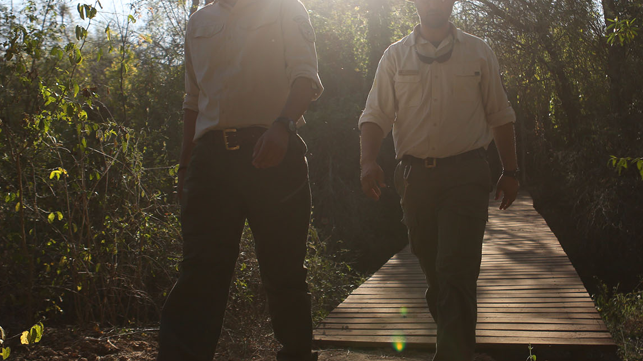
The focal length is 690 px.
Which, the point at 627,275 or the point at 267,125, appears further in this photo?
the point at 627,275

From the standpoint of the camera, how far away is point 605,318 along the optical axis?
23.4ft

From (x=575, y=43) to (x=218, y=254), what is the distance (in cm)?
1060

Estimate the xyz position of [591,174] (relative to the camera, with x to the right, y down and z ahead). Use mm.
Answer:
(4476, -87, 11009)

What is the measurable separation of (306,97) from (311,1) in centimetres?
1180

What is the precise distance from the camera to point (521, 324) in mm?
4248

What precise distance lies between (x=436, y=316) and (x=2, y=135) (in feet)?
8.93

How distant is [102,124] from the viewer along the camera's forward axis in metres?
4.48

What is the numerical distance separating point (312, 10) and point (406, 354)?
10.4 metres

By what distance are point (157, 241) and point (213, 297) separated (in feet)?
8.35

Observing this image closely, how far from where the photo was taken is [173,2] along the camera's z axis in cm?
1263

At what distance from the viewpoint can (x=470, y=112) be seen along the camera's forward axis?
3238 mm

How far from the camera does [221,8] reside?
286 centimetres

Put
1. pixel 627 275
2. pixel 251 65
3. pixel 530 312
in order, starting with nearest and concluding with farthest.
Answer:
pixel 251 65 → pixel 530 312 → pixel 627 275

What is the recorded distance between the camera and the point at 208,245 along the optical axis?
2.64m

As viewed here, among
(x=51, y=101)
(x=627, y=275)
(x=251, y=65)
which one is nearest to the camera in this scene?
(x=251, y=65)

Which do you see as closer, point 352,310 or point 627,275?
point 352,310

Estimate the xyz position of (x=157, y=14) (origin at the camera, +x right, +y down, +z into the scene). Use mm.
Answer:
(-3005, -3077, 12905)

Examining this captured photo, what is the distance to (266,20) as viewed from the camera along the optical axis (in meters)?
2.80

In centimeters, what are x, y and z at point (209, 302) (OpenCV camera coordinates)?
(-40, 44, 260)

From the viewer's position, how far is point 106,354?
3.77 metres

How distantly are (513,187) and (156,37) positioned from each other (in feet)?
42.4

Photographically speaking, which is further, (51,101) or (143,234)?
(143,234)
